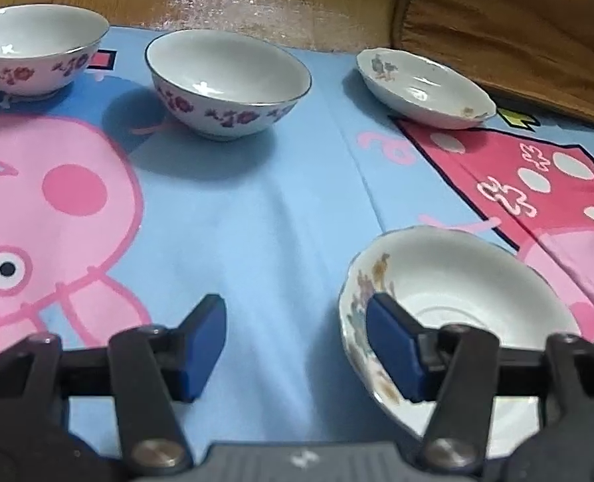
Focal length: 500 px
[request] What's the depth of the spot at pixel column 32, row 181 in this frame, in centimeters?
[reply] 20.4 centimeters or so.
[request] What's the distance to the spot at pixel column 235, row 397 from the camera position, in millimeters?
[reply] Maybe 165 millimeters.
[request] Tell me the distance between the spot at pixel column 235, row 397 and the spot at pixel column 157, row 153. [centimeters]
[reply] The distance is about 13.5 centimeters.
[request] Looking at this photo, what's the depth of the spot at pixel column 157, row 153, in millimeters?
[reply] 243 millimeters, roughly.
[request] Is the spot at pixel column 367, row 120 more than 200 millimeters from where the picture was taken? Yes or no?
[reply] yes
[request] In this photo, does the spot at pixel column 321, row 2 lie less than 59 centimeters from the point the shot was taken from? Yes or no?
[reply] yes
